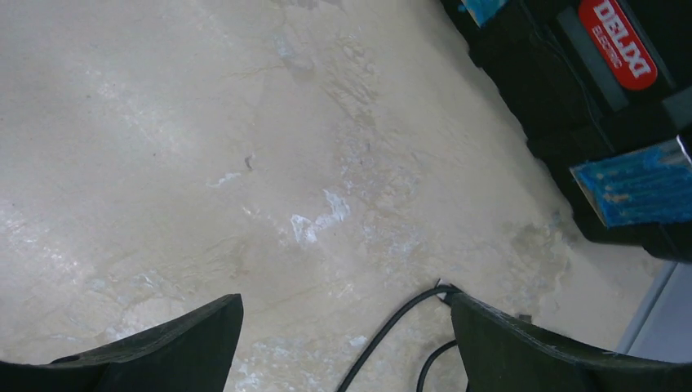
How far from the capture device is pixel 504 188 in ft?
1.251

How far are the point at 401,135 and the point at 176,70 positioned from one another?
0.700 feet

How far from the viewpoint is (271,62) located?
12.86 inches

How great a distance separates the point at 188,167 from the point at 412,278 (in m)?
0.228

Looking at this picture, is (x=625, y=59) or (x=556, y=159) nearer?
(x=625, y=59)

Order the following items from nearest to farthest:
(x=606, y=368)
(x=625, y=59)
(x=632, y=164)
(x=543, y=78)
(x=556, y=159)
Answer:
1. (x=606, y=368)
2. (x=625, y=59)
3. (x=632, y=164)
4. (x=543, y=78)
5. (x=556, y=159)

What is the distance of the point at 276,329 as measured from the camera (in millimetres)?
307

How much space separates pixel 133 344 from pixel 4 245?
0.890ft

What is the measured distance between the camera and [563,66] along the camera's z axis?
0.295 m

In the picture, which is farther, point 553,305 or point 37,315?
point 553,305

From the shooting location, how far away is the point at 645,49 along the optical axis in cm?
24.8

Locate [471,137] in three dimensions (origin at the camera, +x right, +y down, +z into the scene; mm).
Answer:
(126, -67, 376)

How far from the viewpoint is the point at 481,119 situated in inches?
15.00

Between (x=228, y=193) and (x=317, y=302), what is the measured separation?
12.4 centimetres

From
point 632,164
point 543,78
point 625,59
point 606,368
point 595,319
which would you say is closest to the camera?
point 606,368

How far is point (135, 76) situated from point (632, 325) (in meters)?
0.588

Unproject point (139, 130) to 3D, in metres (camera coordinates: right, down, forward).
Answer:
(-0.177, -0.059, 0.292)

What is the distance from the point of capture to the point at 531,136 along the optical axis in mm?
387

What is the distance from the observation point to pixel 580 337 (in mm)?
390

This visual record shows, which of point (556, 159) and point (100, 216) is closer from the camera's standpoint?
point (100, 216)

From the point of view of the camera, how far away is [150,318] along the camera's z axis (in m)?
0.282

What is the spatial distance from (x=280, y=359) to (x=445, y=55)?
341mm

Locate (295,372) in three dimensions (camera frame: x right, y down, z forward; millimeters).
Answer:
(-49, 149, 307)
